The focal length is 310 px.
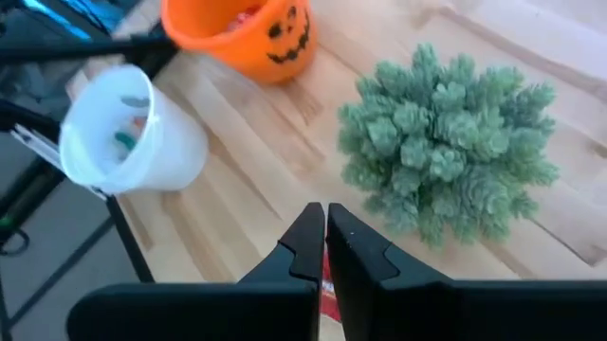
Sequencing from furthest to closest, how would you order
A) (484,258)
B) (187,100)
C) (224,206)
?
(187,100) > (224,206) > (484,258)

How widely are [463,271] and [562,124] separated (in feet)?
0.530

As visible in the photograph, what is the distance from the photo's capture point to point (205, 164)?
0.425m

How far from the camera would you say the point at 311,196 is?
1.158 feet

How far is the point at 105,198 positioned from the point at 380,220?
16.65 inches

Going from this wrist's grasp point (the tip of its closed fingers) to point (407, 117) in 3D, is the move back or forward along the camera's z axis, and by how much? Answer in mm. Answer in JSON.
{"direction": "forward", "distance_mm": 86}

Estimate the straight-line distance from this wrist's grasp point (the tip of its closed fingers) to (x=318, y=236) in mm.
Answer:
31

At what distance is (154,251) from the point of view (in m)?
0.418

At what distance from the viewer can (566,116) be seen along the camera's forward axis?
0.915ft

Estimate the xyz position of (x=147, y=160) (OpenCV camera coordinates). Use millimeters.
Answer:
(-165, -9, 330)

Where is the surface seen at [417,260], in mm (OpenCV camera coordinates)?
(25, 20, 67)

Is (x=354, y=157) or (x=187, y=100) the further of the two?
(x=187, y=100)

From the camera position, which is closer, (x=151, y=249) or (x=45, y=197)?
(x=151, y=249)

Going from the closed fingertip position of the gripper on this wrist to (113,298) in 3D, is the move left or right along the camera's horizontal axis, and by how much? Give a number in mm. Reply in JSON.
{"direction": "left", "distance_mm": 32}

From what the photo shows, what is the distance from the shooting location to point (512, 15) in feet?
1.054

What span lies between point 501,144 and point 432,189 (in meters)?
0.048

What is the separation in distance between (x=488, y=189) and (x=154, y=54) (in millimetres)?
516

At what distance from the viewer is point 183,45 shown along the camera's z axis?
305 millimetres

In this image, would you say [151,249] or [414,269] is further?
[151,249]

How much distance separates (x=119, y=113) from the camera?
0.417 metres

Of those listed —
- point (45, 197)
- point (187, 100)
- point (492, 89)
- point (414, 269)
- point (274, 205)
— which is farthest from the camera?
point (45, 197)

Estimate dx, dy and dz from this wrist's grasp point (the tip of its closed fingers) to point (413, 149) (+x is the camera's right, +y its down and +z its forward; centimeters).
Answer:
(5.7, -3.1, 8.0)

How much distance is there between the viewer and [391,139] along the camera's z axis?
0.649 ft

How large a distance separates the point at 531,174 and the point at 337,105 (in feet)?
0.725

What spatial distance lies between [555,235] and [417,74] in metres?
0.186

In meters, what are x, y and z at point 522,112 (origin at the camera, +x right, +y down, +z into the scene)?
(0.146, -0.038, 0.203)

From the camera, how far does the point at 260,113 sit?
0.413 metres
